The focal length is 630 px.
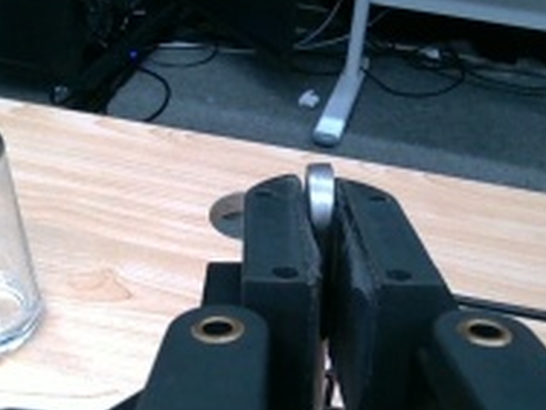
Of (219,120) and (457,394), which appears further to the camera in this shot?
(219,120)

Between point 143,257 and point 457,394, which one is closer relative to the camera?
point 457,394

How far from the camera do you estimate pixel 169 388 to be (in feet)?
0.202

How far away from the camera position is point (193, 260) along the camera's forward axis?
0.388 m

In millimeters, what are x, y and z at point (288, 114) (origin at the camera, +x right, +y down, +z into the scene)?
(43, -247, 1741)

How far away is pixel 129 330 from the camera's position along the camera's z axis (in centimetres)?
34.3

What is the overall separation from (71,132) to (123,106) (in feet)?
4.235

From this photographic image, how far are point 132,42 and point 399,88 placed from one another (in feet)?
2.605

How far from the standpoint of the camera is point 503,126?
1758 mm

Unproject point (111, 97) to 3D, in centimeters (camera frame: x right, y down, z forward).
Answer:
(-45.0, -30.0, 175.9)

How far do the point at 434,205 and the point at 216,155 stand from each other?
0.533 feet

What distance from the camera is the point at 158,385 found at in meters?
0.062

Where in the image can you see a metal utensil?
[318,184]

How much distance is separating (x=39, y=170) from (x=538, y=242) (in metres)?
0.347

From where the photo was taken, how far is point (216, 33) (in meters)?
2.085

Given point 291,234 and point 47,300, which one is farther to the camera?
point 47,300

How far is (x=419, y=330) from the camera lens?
78 mm

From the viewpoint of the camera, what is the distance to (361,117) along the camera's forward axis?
175.7 centimetres
